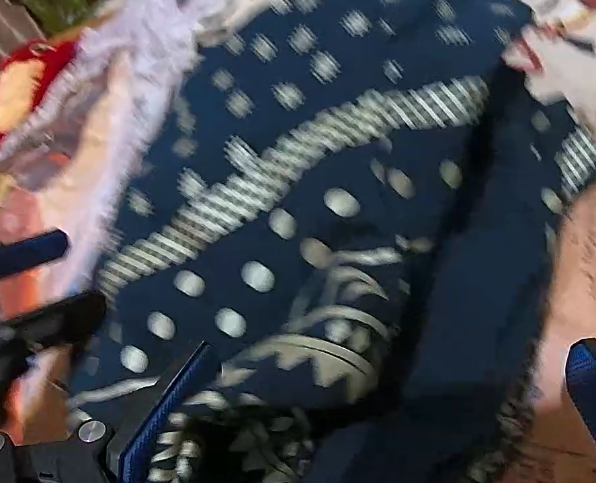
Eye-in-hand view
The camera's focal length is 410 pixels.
Query: I'd like to know how much farther the point at (72, 263) is than the point at (565, 449) from where the camera is.
Result: approx. 27.3 cm
Query: So how far away from us is the point at (41, 218) in this picture?
Result: approx. 40.8 cm
Query: For this image, determine the depth of the point at (173, 129).
Result: approx. 17.6 cm
Query: Which sits closer to the camera, the point at (154, 89) or the point at (417, 67), in this frame?
Result: the point at (417, 67)
Query: Can you tell how far the point at (537, 454) is from the camera?
Result: approx. 12.5 cm
Query: Estimate how far the point at (154, 89) lies from the point at (41, 218) in the physical scene.
Result: approx. 19.5 cm
